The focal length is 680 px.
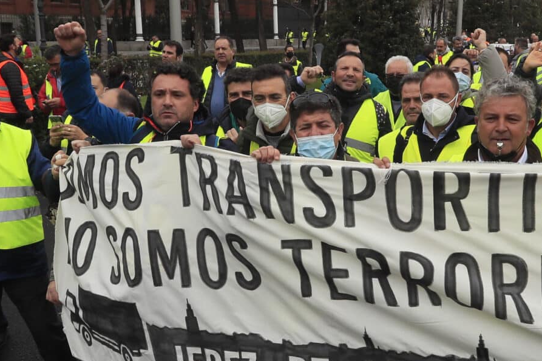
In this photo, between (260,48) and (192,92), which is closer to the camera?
(192,92)

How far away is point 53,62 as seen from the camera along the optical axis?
26.5ft

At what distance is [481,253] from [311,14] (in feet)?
89.6

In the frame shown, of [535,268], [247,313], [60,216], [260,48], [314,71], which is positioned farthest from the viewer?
[260,48]

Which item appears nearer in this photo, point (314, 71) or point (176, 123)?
point (176, 123)

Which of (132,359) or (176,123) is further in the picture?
(176,123)

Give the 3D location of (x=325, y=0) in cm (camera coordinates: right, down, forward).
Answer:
(234, -736, 2864)

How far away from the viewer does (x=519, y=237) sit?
2.42 meters

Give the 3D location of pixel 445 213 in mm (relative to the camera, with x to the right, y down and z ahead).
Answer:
(667, 125, 2546)

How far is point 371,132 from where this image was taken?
17.1 feet

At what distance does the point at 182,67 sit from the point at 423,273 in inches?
81.7

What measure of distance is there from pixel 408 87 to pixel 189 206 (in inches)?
119

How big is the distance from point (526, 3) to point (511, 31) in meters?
3.25

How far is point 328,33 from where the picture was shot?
1927cm

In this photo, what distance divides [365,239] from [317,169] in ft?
1.14

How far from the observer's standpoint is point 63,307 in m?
3.36

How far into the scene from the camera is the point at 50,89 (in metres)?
8.63

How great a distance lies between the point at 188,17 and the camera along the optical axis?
44.5m

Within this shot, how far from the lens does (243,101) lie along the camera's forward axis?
16.7 feet

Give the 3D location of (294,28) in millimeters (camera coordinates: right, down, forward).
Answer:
(1808, -10663, 49607)

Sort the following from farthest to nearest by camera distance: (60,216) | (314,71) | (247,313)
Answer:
(314,71), (60,216), (247,313)

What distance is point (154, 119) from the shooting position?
395 cm

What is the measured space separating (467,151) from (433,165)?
0.58 meters
